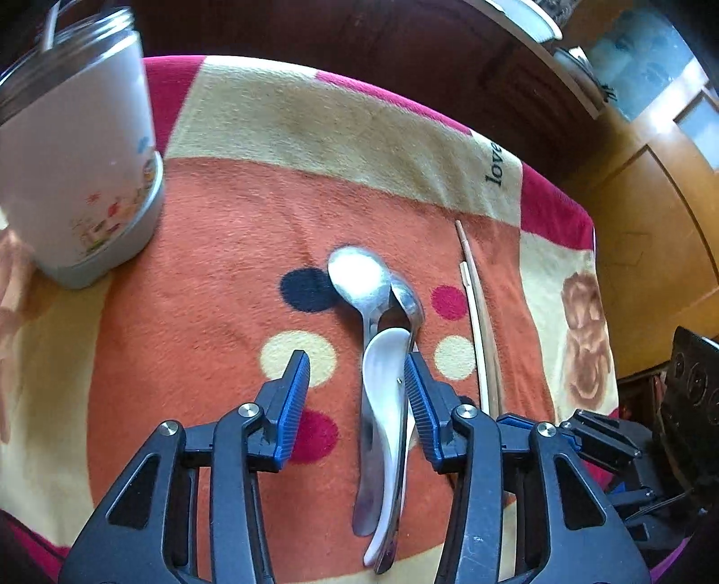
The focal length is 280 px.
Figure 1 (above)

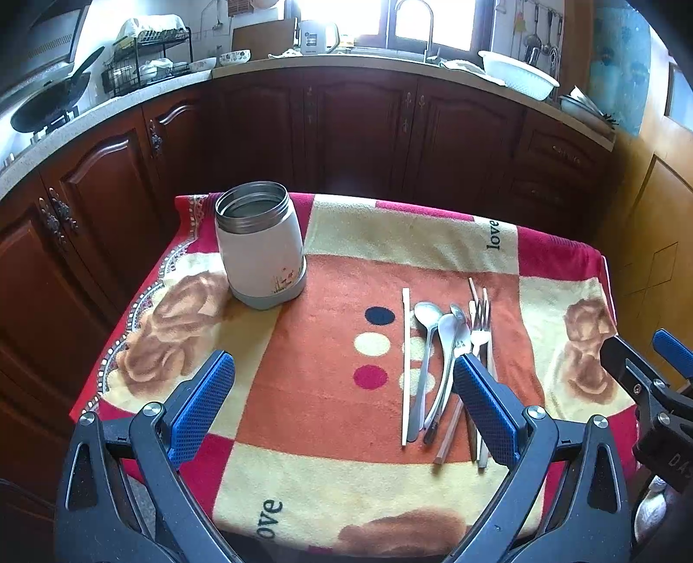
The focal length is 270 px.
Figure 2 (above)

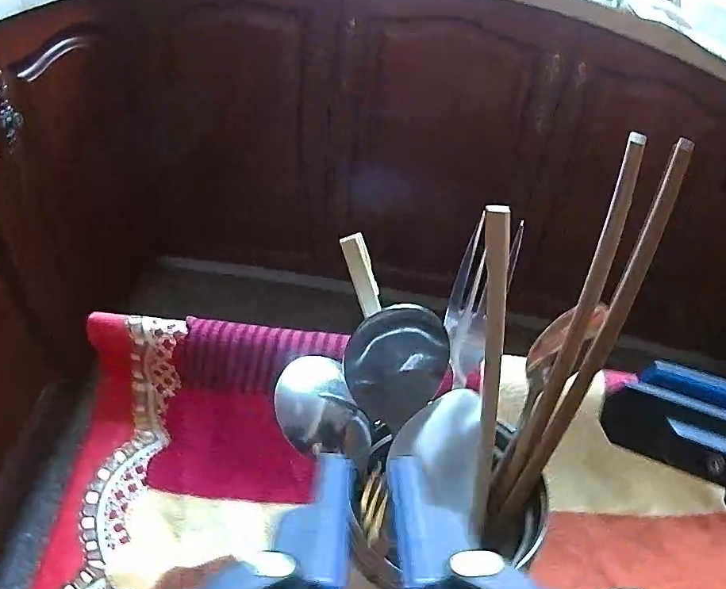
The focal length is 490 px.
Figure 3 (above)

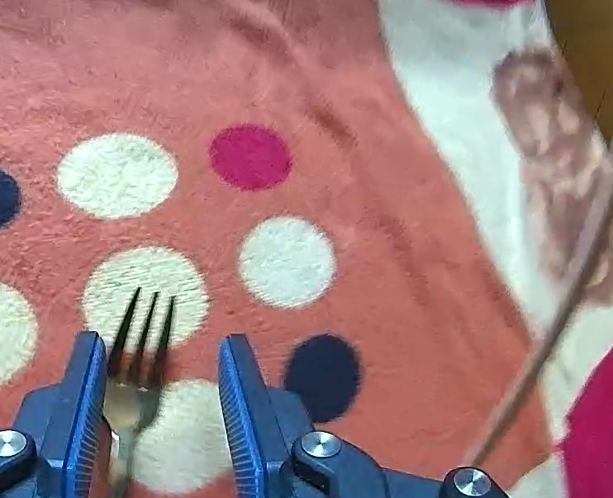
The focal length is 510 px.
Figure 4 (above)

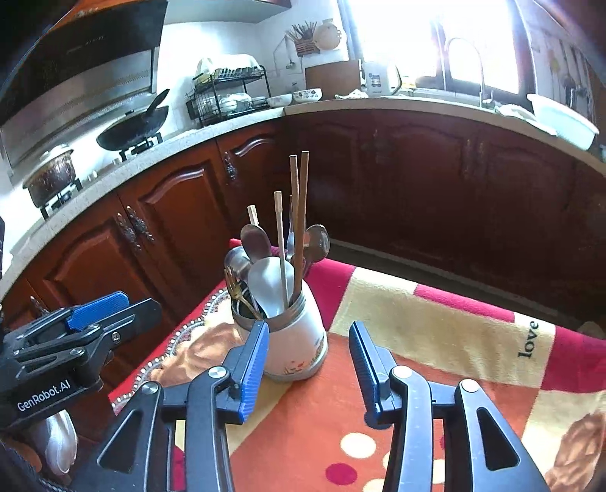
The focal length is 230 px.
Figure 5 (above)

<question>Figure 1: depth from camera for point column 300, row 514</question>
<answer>105 millimetres</answer>
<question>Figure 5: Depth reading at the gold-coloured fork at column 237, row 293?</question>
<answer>248 millimetres</answer>
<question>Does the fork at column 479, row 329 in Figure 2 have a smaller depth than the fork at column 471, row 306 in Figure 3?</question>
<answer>No</answer>
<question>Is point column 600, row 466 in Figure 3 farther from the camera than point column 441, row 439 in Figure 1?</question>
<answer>Yes</answer>
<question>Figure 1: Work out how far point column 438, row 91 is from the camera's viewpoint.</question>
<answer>694 millimetres</answer>
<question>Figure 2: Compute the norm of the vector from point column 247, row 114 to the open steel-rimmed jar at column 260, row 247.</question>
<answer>942 millimetres</answer>
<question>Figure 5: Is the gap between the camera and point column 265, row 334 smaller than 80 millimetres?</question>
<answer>No</answer>
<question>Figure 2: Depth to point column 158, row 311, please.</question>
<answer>309 millimetres</answer>
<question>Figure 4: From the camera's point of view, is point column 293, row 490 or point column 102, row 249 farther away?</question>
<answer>Point column 102, row 249</answer>
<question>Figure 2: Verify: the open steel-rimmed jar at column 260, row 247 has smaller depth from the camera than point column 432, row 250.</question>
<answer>Yes</answer>
